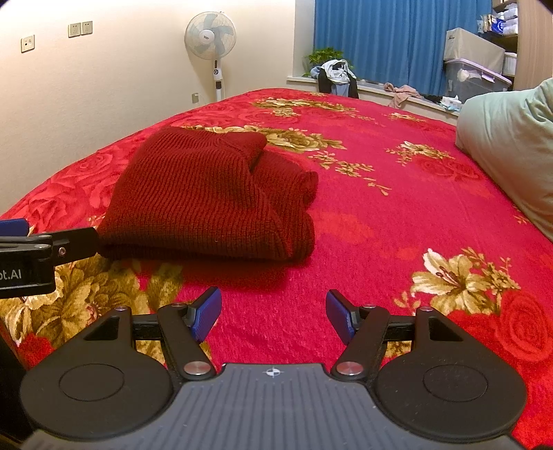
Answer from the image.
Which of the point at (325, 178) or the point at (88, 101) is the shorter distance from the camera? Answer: The point at (325, 178) is nearer.
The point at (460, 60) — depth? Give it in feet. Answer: Looks like 4.1 feet.
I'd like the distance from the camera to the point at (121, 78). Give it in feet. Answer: The point at (121, 78) sits about 4.1 feet away.
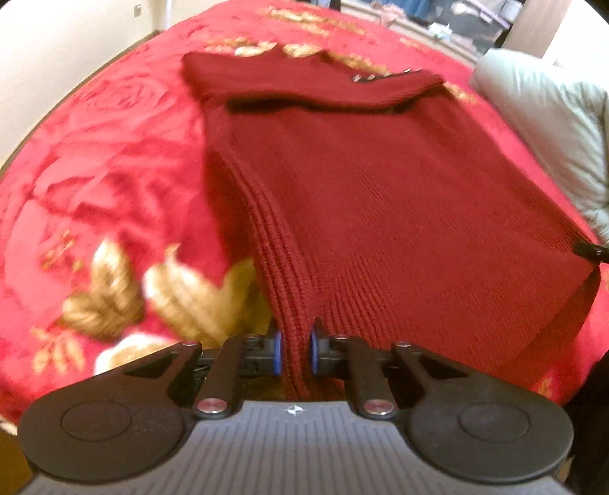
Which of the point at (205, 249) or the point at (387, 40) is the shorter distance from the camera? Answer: The point at (205, 249) is nearer.
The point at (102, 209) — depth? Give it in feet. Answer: Looks like 0.7 feet.
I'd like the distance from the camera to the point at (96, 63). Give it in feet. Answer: The point at (96, 63) sits about 3.3 feet away.
